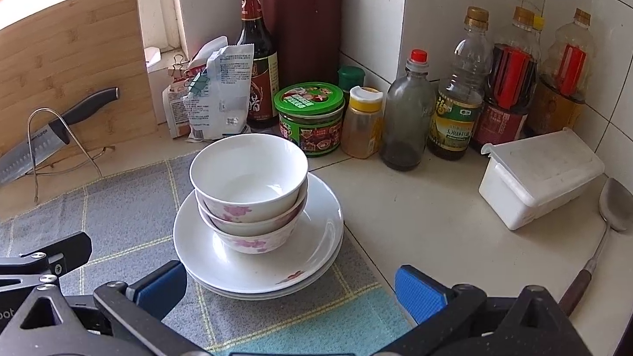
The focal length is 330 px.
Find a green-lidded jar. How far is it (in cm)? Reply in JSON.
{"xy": [311, 109], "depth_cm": 43.1}
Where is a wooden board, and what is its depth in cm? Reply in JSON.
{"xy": [81, 46], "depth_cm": 37.5}
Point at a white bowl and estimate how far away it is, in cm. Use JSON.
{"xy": [248, 178], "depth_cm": 33.1}
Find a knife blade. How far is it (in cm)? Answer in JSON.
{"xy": [52, 136], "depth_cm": 39.5}
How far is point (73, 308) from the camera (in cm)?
7.2
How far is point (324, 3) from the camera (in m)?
0.439
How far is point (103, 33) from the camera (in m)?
0.380
